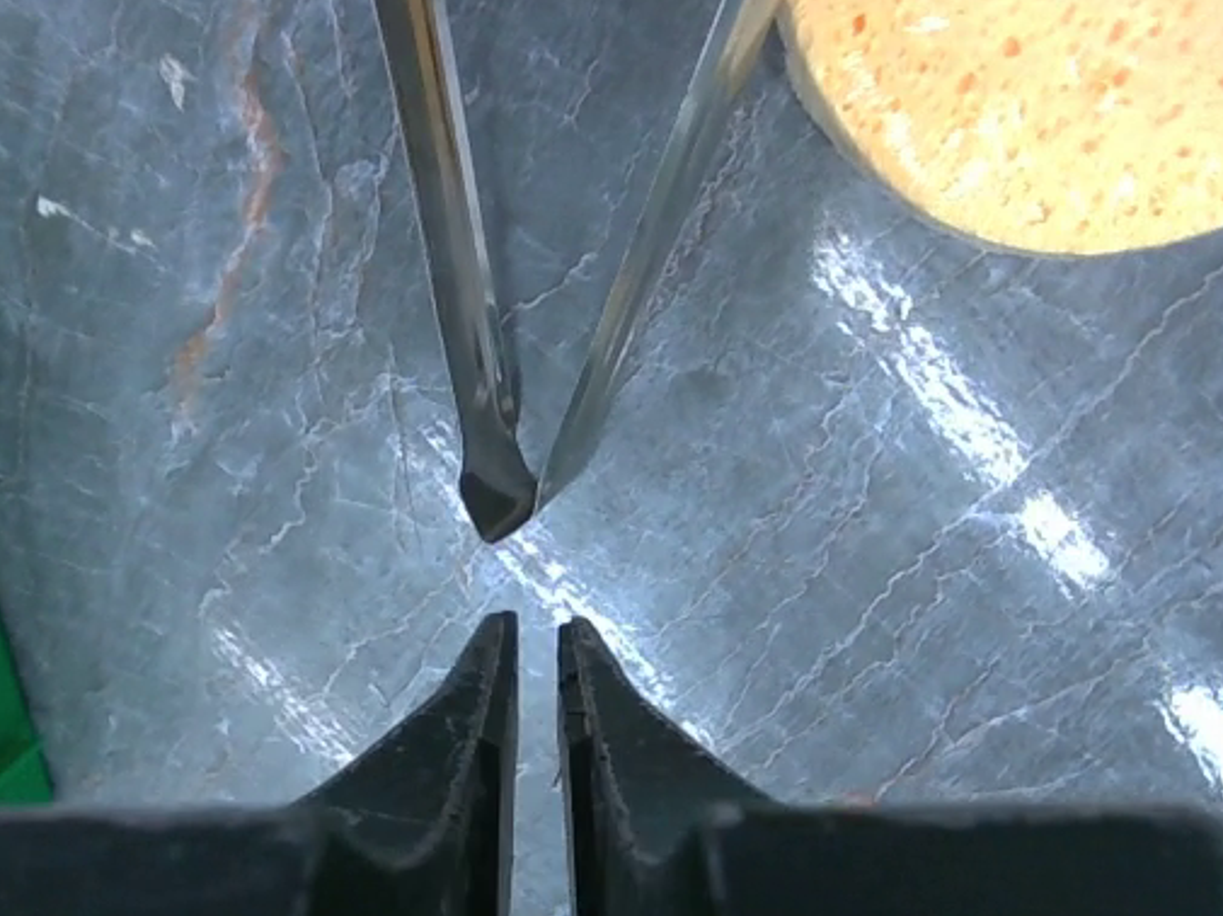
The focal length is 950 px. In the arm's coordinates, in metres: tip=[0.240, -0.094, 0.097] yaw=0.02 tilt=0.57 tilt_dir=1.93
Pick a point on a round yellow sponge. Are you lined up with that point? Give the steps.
Round yellow sponge: pixel (1061, 86)
Going straight down, the gripper lands at: (611, 472)
Error right in the picture: about 0.077 m
Error up in the picture: about 0.081 m
Picture right, in the arm's axes = (cos(yaw), sin(yaw)) = (cos(0.02), sin(0.02)) = (1.000, 0.020)
Picture up, in the arm's axes = (-sin(yaw), cos(yaw)) = (-0.020, 1.000)
Move = error right * picture right + error up * picture up = 0.077 * (1.000, 0.020) + 0.081 * (-0.020, 1.000) = (0.075, 0.083) m
New position = tip + move = (0.240, -0.094) + (0.075, 0.083) = (0.315, -0.011) m
Distance to move = sqrt(0.075^2 + 0.083^2) = 0.112 m
Lined up (within 0.02 m)? 0.112 >= 0.02, so no
